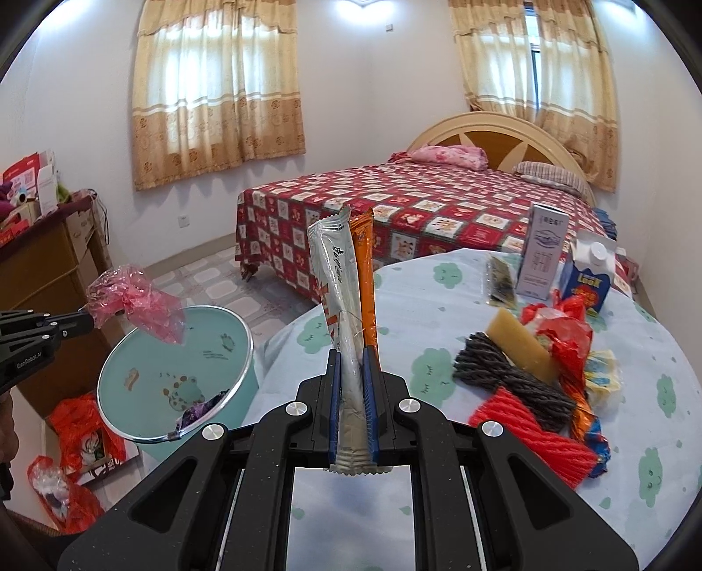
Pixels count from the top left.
Along the camera's viewing axis, the round table at (438,365) is 0.8 ft out.
The spot at (208,123) and the round table at (438,365) sit about 7.3 ft from each other.
The depth of the white carton at (542,251) exceeds that of the yellow block at (522,347) by 0.3 ft.
The range from the camera to the wrap at (136,303) is 0.5 ft.
From where the picture was taken, the bed at (417,211) is about 2.3 ft away.
Of the spot at (251,230) and the spot at (210,143), the one with the larger depth is the spot at (210,143).
Of the spot at (493,109) and the spot at (273,290), the lower depth value goes to the spot at (273,290).
In this image, the depth of the spot at (319,96) is roughly 7.3 ft.
